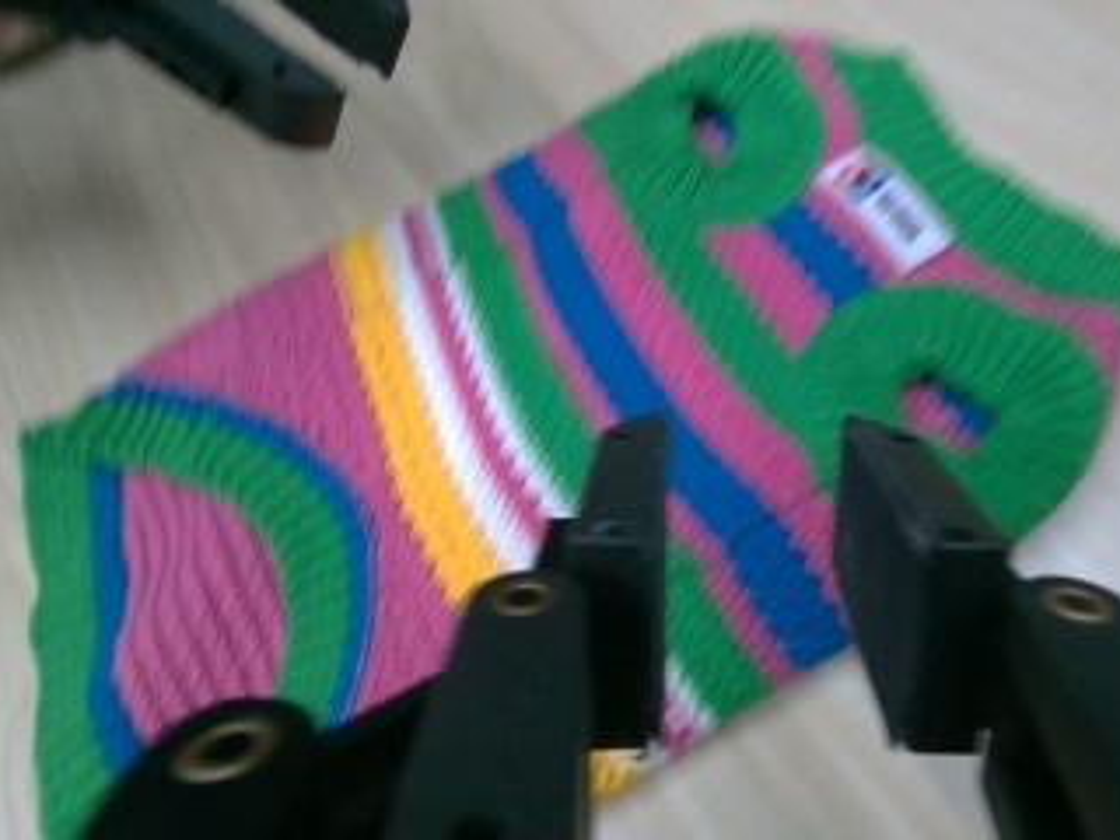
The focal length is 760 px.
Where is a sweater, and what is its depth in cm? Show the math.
Location: (516, 330)
Edges: (32, 758), (1054, 204)
Size in pixels = √((1054 − 32)² + (758 − 204)²) = 1162 px
Actual size ≈ 27.4 cm
Depth = focal length × actual size / size in pixels = 760 × 27.4 / 1162 = 17.9 cm
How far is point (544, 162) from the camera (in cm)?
22.0
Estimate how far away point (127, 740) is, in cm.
17.0
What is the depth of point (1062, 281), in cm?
17.6
